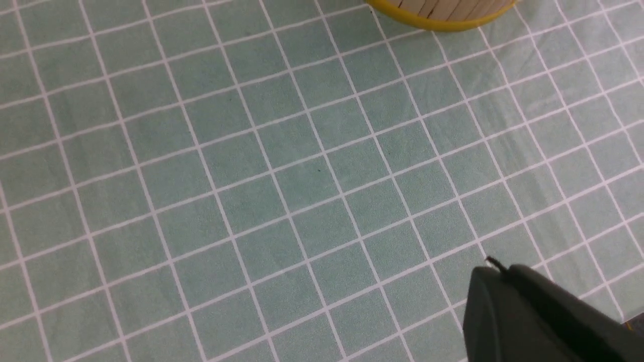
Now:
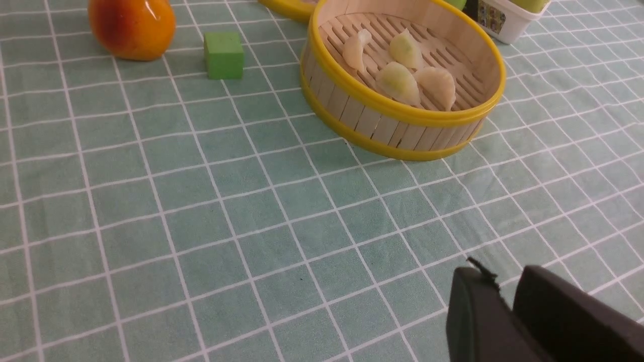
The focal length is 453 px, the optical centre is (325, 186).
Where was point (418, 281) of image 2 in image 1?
[433, 171]
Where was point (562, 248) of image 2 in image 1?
[592, 132]
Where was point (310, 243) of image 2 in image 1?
[328, 133]
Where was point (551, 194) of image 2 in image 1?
[594, 69]
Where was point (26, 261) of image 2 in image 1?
[61, 155]
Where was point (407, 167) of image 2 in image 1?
[437, 40]
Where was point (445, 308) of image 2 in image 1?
[457, 198]
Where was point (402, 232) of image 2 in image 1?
[424, 119]
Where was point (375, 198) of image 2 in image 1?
[398, 80]
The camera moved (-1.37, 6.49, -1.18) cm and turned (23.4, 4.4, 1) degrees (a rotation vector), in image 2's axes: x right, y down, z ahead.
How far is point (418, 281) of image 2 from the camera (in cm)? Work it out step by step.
Match in image 1: (433, 171)
Lens distortion: small
Without the rotation = (433, 171) rotated by (-23.4, -4.4, -1) degrees = (404, 361)
Parallax in y = 361 − 281 = 80 px
Pixels from centre = 361 − 186 = 175 px
Depth = (focal length × move down − pixels from centre × move ahead) ÷ parallax = (453 × 6.49 − 175 × (-1.18)) ÷ 80 = (2939.97 − (-206.5)) ÷ 80 = 3146.47 ÷ 80 = 39.3 cm
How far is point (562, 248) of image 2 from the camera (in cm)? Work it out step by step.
Match in image 1: (592, 132)
Lens distortion: small
Without the rotation = (592, 132) rotated by (-23.4, -4.4, -1) degrees = (555, 315)
Parallax in y = 315 − 248 = 67 px
Pixels from centre = 315 − 186 = 129 px
Depth = (focal length × move down − pixels from centre × move ahead) ÷ parallax = (453 × 6.49 − 129 × (-1.18)) ÷ 67 = (2939.97 − (-152.22)) ÷ 67 = 3092.19 ÷ 67 = 46.2 cm
